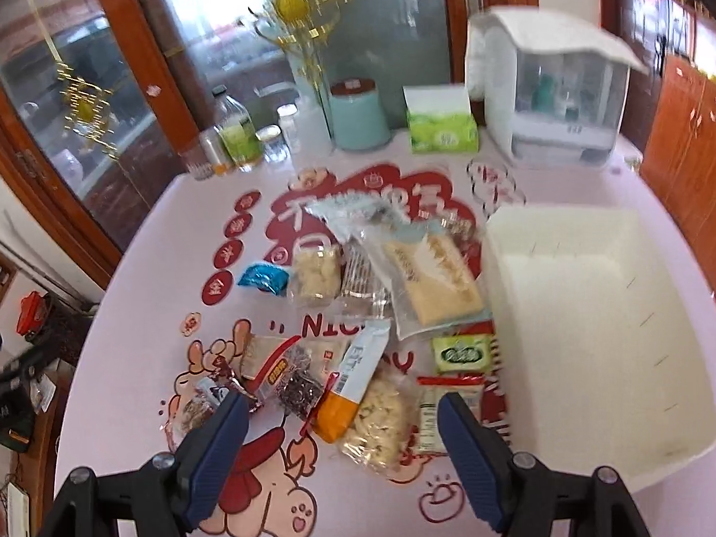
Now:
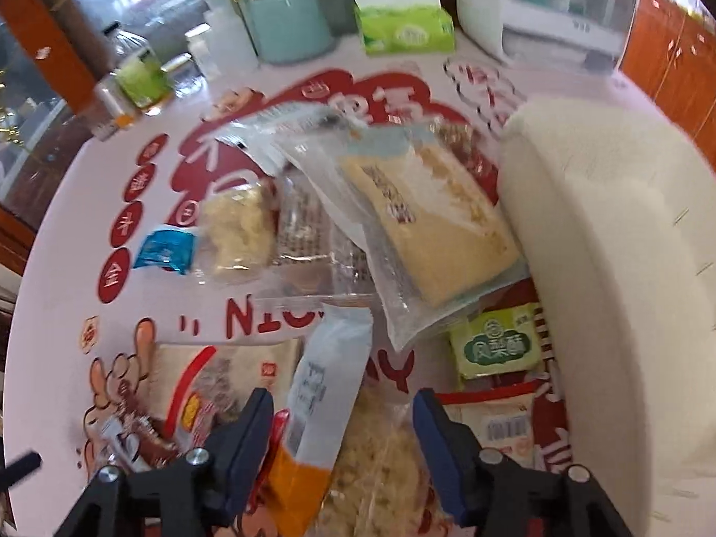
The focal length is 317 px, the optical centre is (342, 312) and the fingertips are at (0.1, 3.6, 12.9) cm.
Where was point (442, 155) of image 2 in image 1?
[444, 242]
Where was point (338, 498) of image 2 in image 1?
[358, 424]
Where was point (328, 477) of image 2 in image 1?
[355, 410]
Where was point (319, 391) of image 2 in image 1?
[358, 358]
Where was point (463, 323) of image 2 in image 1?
[441, 338]
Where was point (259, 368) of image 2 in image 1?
[322, 353]
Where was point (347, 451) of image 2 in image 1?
[367, 399]
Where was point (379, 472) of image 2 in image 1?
[384, 411]
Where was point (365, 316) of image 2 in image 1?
[387, 325]
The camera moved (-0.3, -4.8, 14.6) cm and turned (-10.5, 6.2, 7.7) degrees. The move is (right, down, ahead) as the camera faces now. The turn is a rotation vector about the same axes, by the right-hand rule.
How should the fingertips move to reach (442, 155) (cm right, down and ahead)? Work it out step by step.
In image 1: (444, 242)
Lens distortion: too large to triangulate
Estimated depth ~ 19.2 cm
Right of the camera ~ 6.9 cm
Down from the camera ~ -10.9 cm
Offset = (right, down, depth) - fingertips = (6.9, -10.9, 19.2) - (0.1, 3.6, 12.9) = (6.8, -14.5, 6.3) cm
Between the fingers? no
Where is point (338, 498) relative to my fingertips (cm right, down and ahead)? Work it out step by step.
In image 1: (358, 424)
Lens distortion: too large to triangulate
Estimated depth ~ 14.6 cm
Right of the camera ~ -0.2 cm
Down from the camera ~ 9.8 cm
Offset = (right, down, depth) - fingertips = (-0.2, 9.8, 14.6) - (0.1, 3.6, 12.9) = (-0.3, 6.2, 1.7) cm
Between the fingers? no
